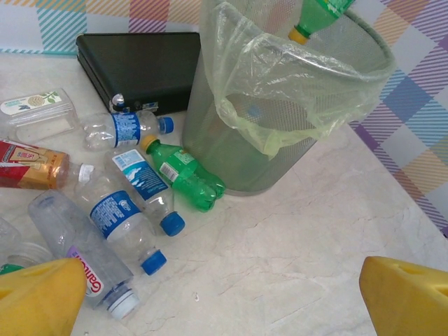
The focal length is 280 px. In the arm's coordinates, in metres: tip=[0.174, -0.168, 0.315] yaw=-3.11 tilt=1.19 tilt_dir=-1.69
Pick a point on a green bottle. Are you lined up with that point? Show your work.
Green bottle: at (184, 173)
Going straight down, the gripper lands: below the picture
Offset right in the picture ≈ 0.026 m
Offset up in the picture ≈ 0.240 m
Picture right, in the arm's axes = (cos(yaw), sin(yaw)) = (cos(-3.11), sin(-3.11)) = (-1.000, -0.032)
Picture up, in the arm's axes = (-sin(yaw), cos(yaw)) = (0.032, -1.000)
Move = offset right * picture right + offset up * picture up = 0.026 * (-1.000, -0.032) + 0.240 * (0.032, -1.000) = (-0.018, -0.241) m
New position = tip + move = (0.174, -0.168) + (-0.018, -0.241) = (0.156, -0.409) m
Distance to move = sqrt((-0.018)^2 + (-0.241)^2) = 0.242 m
Lined up (within 0.02 m)? 0.242 >= 0.02, so no
